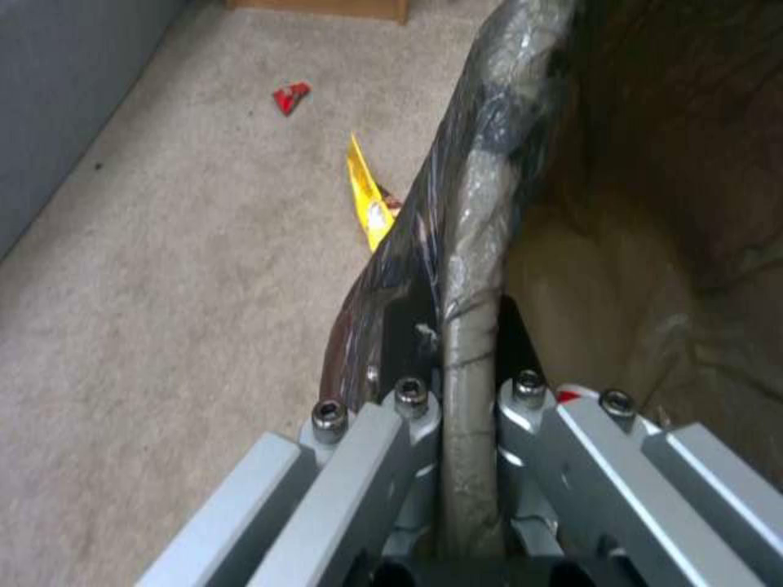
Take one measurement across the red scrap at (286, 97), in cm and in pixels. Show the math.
Real size ≈ 6.7 cm
Edge pixels: (277, 107), (303, 81)
Size in pixels = sqrt((303 - 277)^2 + (107 - 81)^2) = 37 px
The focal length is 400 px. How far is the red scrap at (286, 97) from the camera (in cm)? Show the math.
Distance from the camera = focal length * real size / size in pixels = 400 * 6.7 / 37 = 72.4 cm
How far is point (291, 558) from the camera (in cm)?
5.9
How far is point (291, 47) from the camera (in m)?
0.794
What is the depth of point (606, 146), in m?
0.184
